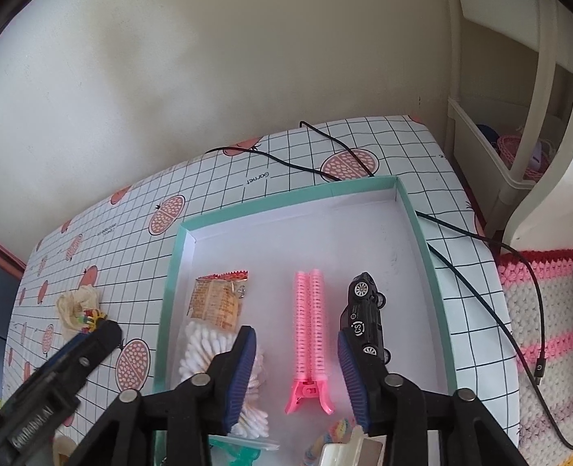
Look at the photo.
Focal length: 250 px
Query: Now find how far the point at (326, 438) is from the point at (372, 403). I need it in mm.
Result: 94 mm
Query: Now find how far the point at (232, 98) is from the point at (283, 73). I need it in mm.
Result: 98 mm
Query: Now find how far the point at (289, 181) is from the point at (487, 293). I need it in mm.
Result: 242 mm
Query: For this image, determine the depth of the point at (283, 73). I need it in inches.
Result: 13.7 in
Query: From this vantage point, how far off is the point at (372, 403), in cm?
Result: 6.0 cm
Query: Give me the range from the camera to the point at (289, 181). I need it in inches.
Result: 11.6 in
